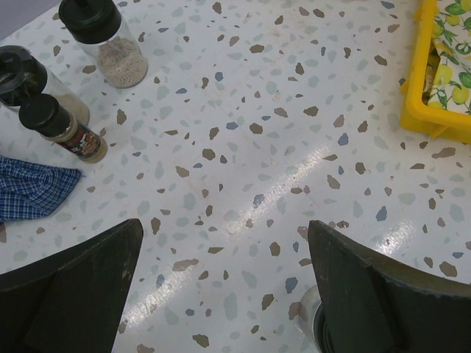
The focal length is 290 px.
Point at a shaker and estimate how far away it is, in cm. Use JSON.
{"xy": [96, 23], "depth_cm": 31.6}
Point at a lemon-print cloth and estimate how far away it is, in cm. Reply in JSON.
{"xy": [452, 26], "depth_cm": 37.4}
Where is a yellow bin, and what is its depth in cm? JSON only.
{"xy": [437, 123], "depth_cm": 30.7}
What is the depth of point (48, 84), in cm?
32.1
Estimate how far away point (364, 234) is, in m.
0.330
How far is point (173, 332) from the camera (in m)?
0.312
